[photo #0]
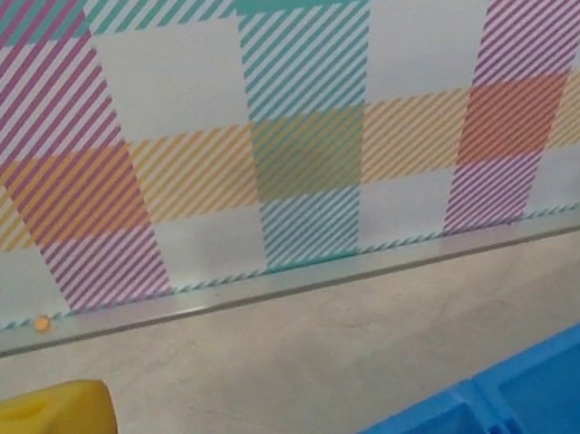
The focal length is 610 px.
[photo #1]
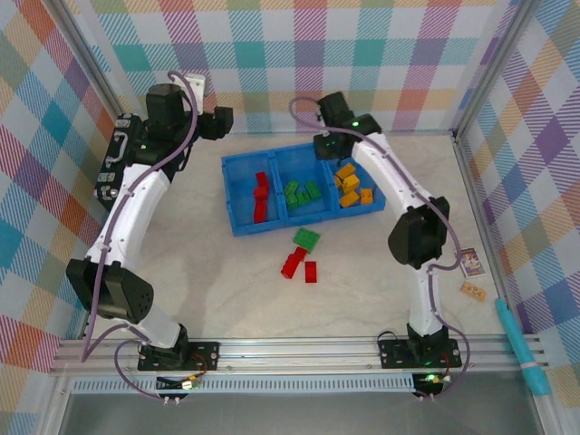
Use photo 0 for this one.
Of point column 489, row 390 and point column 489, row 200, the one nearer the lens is point column 489, row 390.
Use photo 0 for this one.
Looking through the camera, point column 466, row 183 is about 54.7 cm away.
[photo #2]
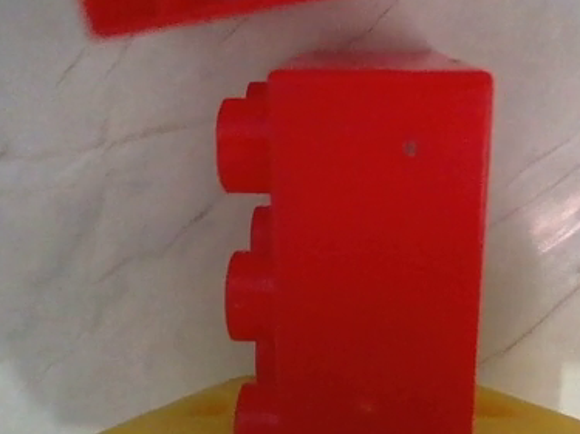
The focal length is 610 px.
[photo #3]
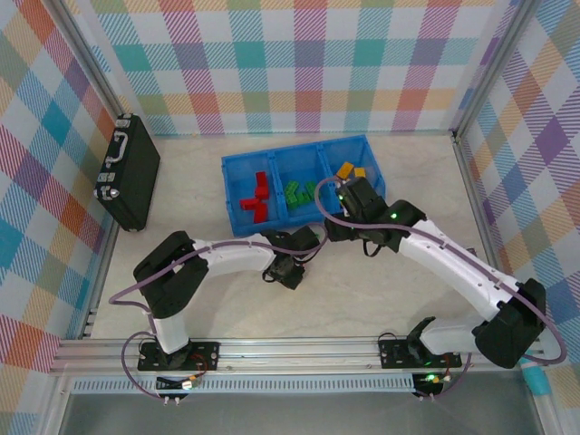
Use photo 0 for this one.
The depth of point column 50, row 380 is 50.1 cm.
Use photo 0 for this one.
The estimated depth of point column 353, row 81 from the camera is 43.4 cm.
